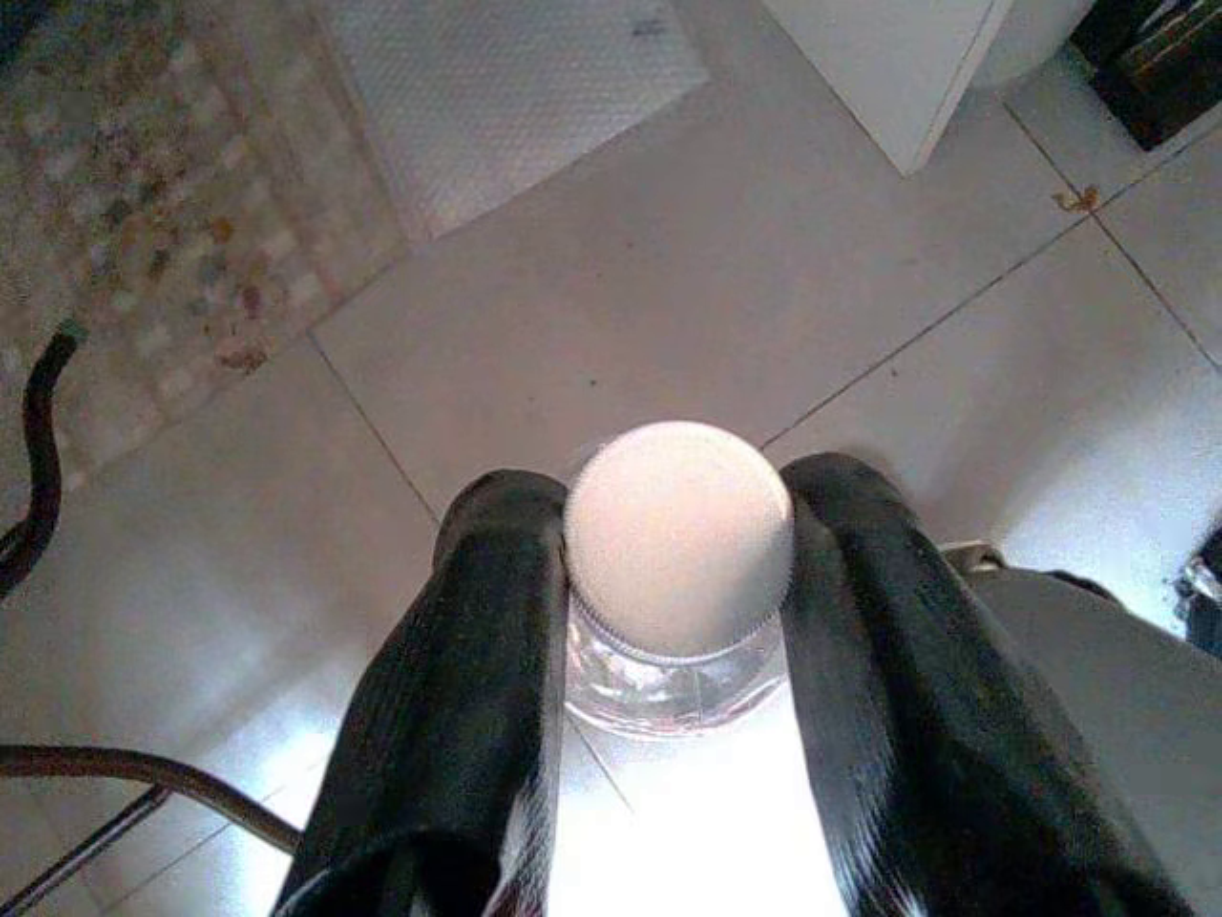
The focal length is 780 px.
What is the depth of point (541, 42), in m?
0.660
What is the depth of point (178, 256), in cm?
75.6
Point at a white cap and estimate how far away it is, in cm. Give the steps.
Position in the image: (676, 514)
Endpoints: (678, 423), (678, 660)
Size in the image = 660 - 423 = 237 px
Actual size: about 2.7 cm
Depth = focal length * actual size / size in the image = 780 * 2.7 / 237 = 8.9 cm
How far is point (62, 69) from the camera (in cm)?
78.4
